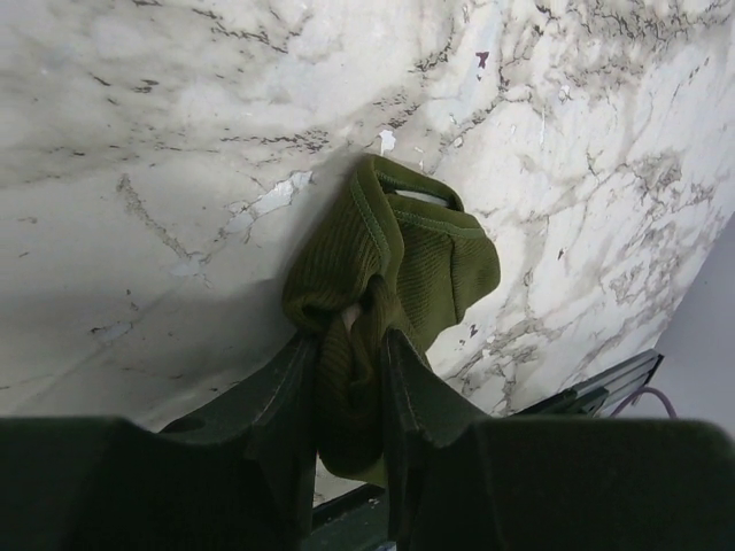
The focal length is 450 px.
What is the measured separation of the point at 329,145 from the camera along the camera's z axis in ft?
0.424

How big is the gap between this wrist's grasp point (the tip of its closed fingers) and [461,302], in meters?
0.053

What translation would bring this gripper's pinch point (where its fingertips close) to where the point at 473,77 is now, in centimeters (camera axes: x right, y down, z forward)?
(4.2, -8.9, 0.5)

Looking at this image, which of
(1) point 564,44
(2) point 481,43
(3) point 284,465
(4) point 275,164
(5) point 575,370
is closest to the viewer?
(3) point 284,465

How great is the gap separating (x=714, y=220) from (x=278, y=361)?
0.594m

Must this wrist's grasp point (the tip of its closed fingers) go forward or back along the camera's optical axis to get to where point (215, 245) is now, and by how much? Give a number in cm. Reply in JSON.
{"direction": "back", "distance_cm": 2.9}

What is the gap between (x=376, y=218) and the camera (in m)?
0.131

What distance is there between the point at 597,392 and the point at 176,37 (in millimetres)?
549

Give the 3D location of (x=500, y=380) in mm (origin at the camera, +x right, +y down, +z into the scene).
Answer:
(87, 67, 304)

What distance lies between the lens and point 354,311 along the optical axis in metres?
0.133

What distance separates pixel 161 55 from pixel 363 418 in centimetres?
9.7

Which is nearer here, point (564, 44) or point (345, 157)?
point (345, 157)

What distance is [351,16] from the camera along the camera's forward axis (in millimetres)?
115

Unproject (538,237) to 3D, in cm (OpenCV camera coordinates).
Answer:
(9.0, -2.4, 24.2)

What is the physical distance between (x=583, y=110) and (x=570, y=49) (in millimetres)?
38

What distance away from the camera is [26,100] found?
8.2cm

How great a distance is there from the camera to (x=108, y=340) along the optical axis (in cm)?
11.3

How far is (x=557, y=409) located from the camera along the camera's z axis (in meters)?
0.438

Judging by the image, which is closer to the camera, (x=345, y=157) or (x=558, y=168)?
(x=345, y=157)

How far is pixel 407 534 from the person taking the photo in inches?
2.93

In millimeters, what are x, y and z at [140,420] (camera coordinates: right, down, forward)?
(-67, 41, 130)

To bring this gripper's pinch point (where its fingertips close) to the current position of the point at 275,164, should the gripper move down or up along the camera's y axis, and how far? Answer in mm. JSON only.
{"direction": "up", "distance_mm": 50}

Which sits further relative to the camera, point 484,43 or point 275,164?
point 484,43

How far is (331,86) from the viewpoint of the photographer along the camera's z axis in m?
0.121

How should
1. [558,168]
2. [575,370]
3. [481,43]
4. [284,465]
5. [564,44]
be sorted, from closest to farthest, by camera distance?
[284,465] → [481,43] → [564,44] → [558,168] → [575,370]

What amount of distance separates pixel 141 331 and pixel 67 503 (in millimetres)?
96

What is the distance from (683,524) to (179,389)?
13.3cm
